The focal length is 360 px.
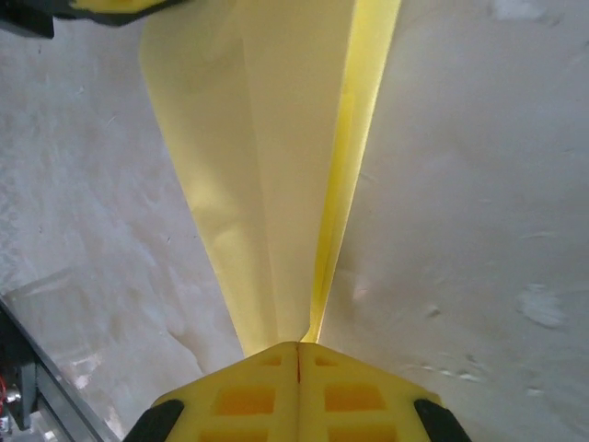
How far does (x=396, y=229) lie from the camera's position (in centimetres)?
8.2

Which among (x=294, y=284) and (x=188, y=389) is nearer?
(x=188, y=389)

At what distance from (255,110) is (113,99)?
0.086 m

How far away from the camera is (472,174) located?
71 millimetres

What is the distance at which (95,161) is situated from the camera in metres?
0.172

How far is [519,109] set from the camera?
65mm

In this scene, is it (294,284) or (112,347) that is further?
(112,347)

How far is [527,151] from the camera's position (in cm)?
6.5

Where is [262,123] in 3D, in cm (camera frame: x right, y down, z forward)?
(-0.9, -2.9, 10.4)

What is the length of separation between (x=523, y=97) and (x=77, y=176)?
0.196m

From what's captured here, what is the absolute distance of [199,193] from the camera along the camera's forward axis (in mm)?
125

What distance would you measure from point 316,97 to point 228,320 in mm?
77

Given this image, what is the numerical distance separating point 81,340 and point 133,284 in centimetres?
8.1

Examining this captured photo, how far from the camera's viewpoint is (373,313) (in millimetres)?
88

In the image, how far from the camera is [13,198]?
25.9 cm

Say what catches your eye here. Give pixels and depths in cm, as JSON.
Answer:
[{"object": "paper", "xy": [259, 138], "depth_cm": 10.5}]

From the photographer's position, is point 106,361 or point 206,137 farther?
point 106,361

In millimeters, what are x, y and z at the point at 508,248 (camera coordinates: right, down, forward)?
(41, 4, 69)
